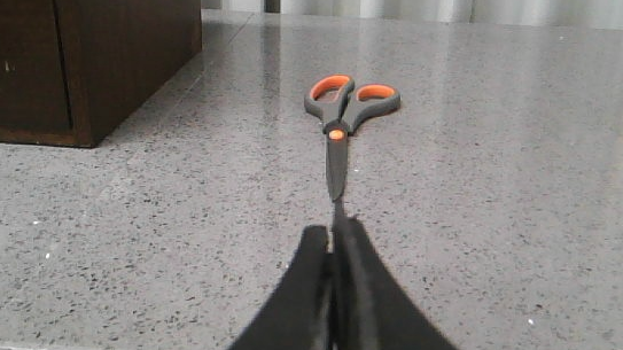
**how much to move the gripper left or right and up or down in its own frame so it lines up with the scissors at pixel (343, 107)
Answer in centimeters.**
Right: 0.9 centimeters / down: 8.7 centimeters

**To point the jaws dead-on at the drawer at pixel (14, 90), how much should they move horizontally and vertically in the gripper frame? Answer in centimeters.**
Left: 20.2 centimeters / down: 4.3 centimeters

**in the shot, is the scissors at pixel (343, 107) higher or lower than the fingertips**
Higher

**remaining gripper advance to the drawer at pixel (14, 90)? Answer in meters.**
~0.243 meters

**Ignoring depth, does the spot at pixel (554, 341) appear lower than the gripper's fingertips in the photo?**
Yes

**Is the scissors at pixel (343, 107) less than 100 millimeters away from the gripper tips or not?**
No

